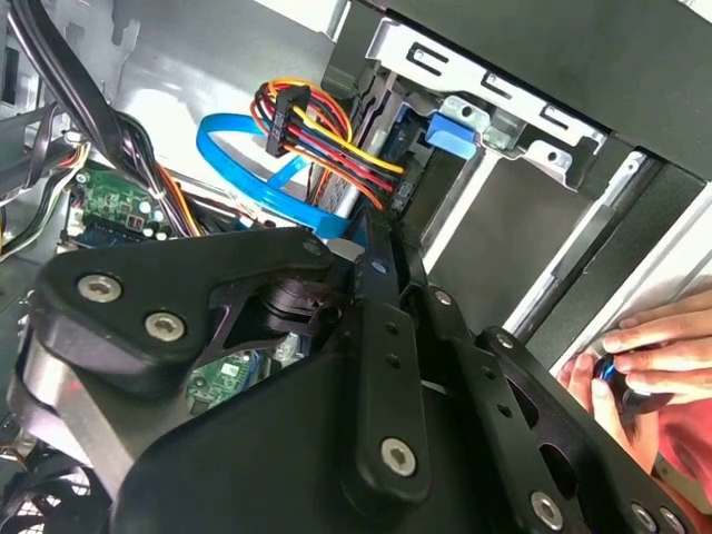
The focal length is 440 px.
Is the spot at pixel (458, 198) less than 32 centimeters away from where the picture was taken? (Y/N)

Y

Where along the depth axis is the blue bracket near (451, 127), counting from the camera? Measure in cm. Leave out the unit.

14.9

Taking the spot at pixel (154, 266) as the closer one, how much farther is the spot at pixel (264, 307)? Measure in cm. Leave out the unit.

2.9

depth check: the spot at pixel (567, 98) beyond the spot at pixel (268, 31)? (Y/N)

N

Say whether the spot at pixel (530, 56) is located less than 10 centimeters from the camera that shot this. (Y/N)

N

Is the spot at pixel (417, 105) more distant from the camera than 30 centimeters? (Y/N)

N

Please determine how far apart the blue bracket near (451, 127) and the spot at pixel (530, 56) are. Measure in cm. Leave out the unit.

3.2

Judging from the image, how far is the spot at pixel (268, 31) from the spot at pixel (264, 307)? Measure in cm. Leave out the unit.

22.6

